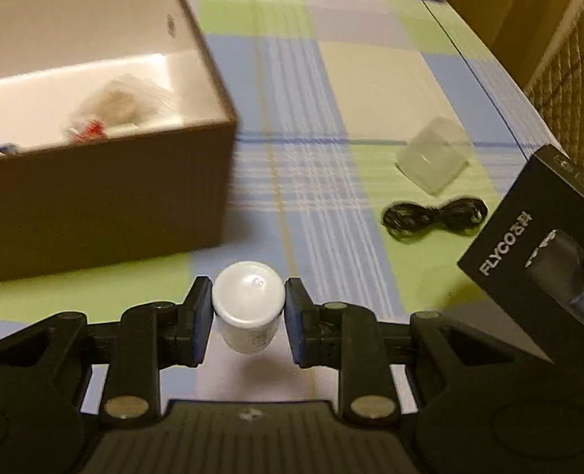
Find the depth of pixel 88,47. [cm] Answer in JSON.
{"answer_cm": 35.3}

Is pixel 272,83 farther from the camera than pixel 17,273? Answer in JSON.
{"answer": true}

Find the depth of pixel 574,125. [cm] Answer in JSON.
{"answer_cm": 77.6}

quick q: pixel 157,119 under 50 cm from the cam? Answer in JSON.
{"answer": true}

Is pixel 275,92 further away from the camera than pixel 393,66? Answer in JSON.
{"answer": false}

